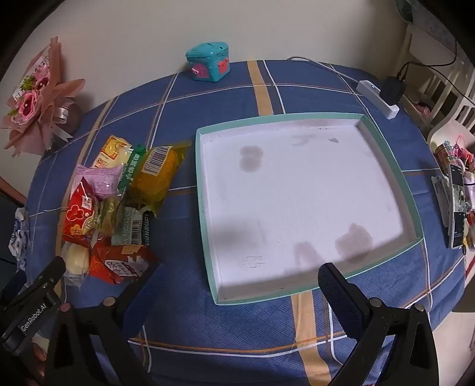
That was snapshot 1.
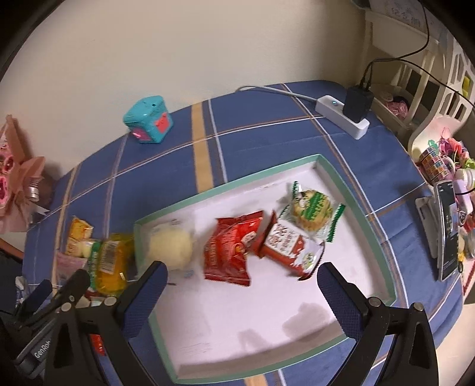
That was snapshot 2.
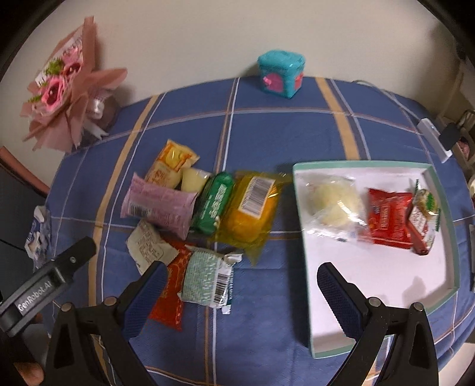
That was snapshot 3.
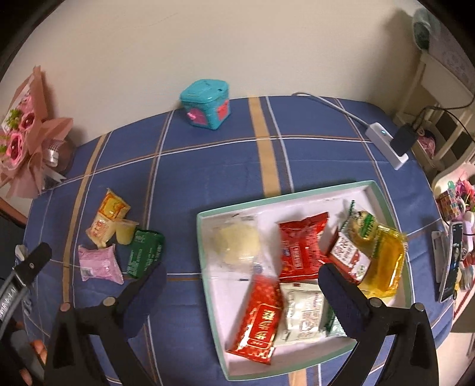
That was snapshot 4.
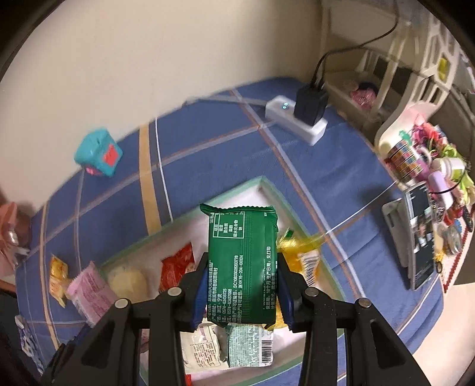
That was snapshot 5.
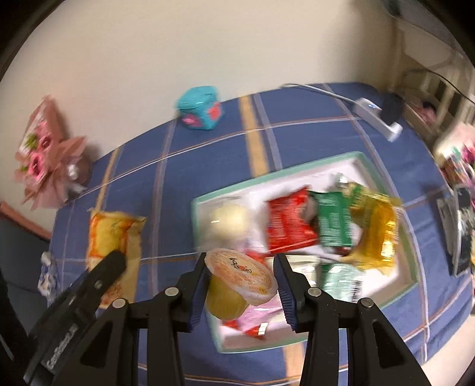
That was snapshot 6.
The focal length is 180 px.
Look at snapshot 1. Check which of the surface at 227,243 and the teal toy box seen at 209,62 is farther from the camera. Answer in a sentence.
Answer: The teal toy box seen at 209,62, it's more distant.
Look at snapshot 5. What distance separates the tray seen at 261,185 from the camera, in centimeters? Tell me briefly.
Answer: Estimated at 25.3cm.
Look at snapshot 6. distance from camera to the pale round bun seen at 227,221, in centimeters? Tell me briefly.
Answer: 23.8cm or so.
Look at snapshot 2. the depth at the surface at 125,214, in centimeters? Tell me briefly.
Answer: Maybe 27.8cm.
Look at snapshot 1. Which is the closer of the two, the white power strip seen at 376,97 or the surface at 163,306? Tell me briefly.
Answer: The surface at 163,306, it seems.
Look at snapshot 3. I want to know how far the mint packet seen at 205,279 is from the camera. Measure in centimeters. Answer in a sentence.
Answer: That's 18.4cm.
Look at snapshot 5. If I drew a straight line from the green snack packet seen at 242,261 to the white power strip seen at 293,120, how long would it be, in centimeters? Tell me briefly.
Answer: Estimated: 28.0cm.
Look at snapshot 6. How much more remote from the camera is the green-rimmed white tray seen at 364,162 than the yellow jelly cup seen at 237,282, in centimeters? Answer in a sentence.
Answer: It's 15.3cm deeper.
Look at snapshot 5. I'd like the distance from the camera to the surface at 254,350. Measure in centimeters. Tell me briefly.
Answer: 16.0cm or so.
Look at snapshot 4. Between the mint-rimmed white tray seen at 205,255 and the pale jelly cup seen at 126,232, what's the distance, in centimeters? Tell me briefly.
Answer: ~13.7cm
